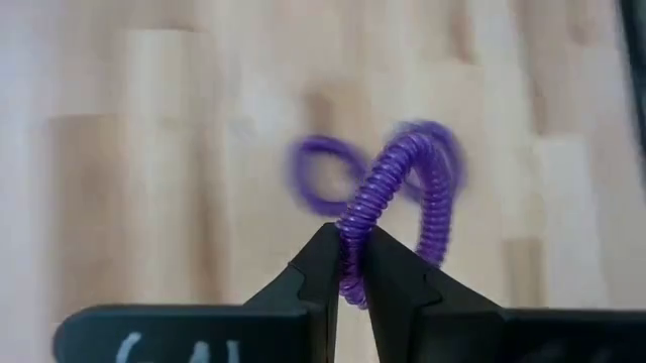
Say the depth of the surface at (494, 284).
Close to 20.6 cm.
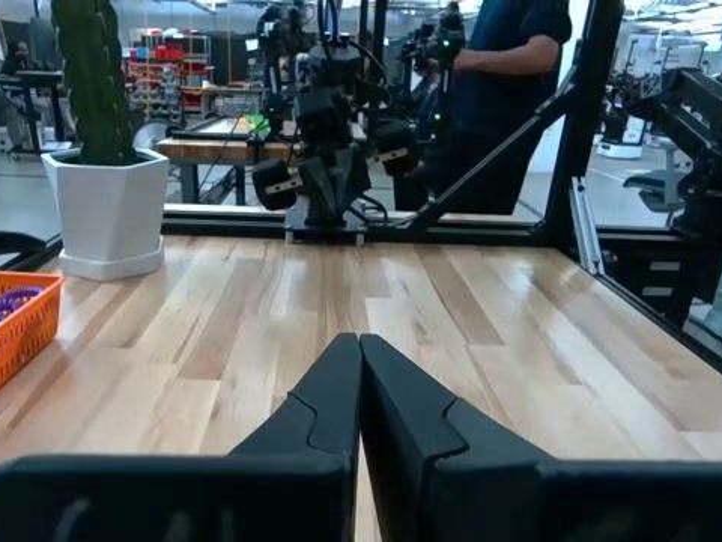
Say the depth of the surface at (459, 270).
Close to 64.3 cm.
